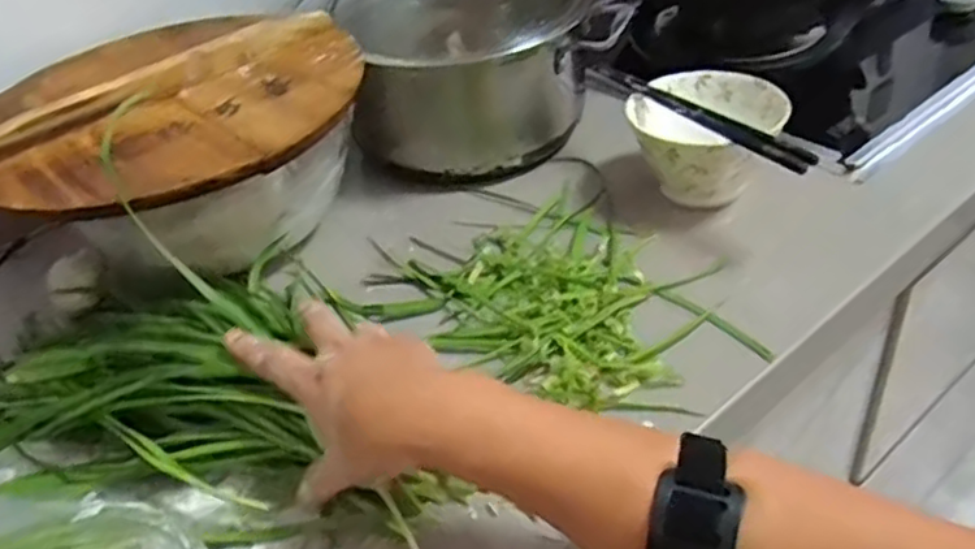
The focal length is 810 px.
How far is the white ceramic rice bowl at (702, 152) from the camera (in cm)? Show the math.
Edges: (623, 111), (791, 111)
Physical size ≈ 14.0 cm
Size in the image = 791 - 623 = 168 px
Distance from the camera = focal length × physical size / size in the image = 810 × 14.0 / 168 = 67.5 cm
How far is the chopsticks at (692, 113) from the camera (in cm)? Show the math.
Edges: (586, 71), (814, 166)
Physical size ≈ 19.5 cm
Size in the image = √((814 - 586)² + (166 - 71)²) = 247 px
Distance from the camera = focal length × physical size / size in the image = 810 × 19.5 / 247 = 63.9 cm
